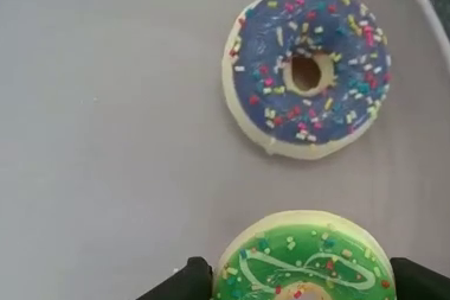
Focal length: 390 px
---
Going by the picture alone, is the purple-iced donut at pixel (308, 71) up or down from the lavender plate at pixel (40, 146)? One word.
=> Up.
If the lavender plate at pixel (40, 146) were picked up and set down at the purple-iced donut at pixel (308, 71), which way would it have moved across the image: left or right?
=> Right.
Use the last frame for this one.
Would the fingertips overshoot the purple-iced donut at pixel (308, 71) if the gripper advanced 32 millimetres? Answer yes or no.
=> Yes.
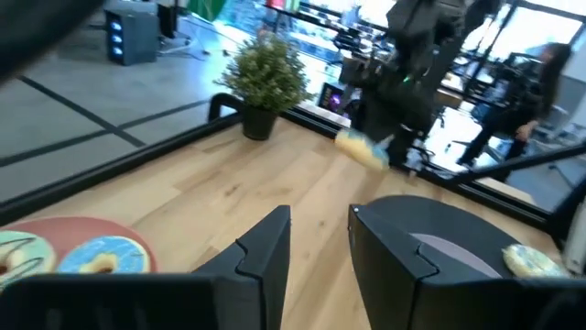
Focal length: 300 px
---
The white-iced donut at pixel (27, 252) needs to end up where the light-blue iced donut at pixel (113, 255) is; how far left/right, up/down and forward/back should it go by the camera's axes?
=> Right by 67 millimetres, down by 9 millimetres, forward by 21 millimetres.
